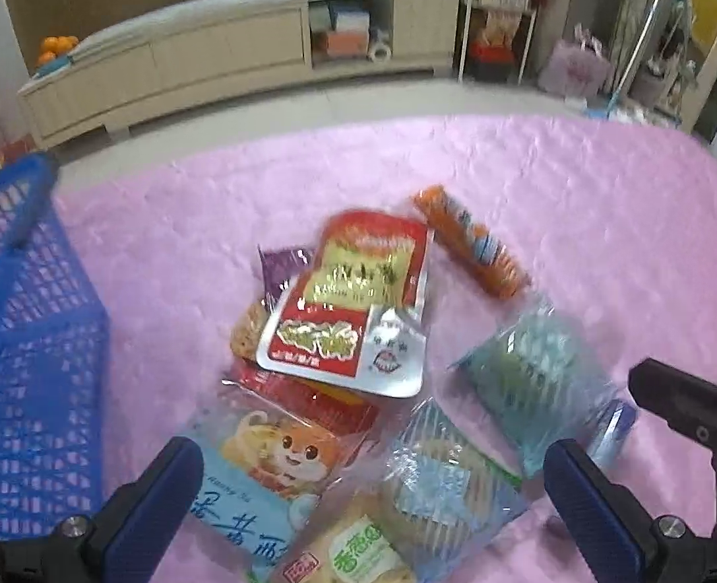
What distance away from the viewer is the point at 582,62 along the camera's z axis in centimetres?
128.1

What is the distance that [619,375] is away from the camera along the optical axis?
8.63 inches

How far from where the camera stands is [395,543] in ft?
0.504

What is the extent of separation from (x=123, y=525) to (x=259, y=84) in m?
1.539

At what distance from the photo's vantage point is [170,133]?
1.262 m

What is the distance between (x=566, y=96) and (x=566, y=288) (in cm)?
160.4

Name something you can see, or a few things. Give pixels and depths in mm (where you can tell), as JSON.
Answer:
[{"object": "green-label cracker packet", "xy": [365, 570], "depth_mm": 148}, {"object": "clear blue striped packet", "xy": [535, 386]}, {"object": "orange stick packet", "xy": [469, 241], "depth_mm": 259}, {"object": "long low cabinet", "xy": [232, 55], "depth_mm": 1211}, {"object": "pink quilted cloth", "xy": [595, 207], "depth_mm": 321}, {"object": "blue squirrel packet", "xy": [266, 472], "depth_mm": 160}]

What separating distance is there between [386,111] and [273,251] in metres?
1.180

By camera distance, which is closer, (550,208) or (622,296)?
(622,296)

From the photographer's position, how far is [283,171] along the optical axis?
1.143 ft

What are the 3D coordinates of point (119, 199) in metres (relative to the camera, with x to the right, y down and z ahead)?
(-0.234, -0.094, 0.340)

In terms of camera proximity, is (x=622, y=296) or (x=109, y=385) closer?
(x=109, y=385)

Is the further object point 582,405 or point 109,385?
point 109,385

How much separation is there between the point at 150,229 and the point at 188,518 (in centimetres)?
23.6

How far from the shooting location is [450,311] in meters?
0.252

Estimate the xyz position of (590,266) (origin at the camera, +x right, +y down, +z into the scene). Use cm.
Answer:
(17.9, -2.2, 27.7)

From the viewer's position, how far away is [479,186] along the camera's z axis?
333mm

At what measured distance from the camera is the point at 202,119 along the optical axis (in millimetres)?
1302
